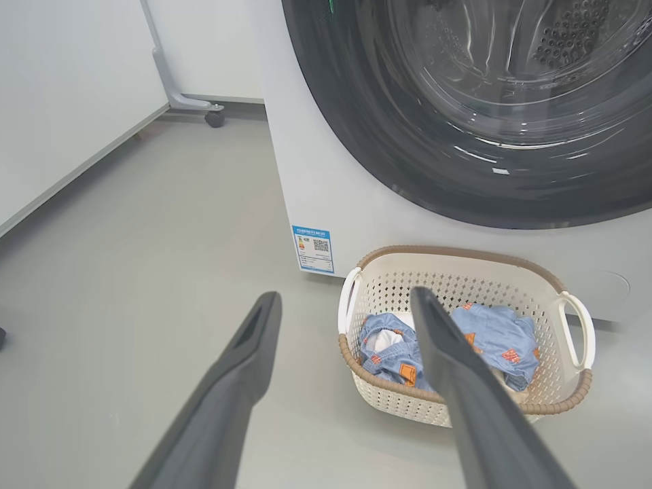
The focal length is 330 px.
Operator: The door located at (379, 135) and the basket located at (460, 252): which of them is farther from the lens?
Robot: basket
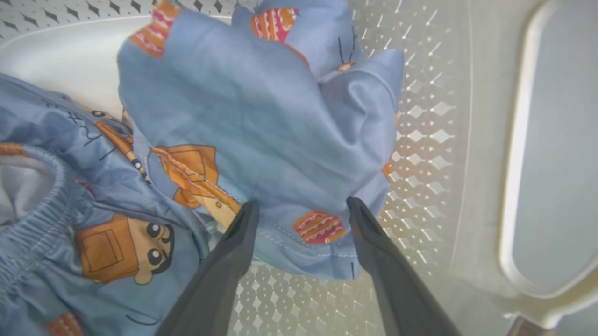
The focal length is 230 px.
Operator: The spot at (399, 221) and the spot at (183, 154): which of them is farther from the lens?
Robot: spot at (399, 221)
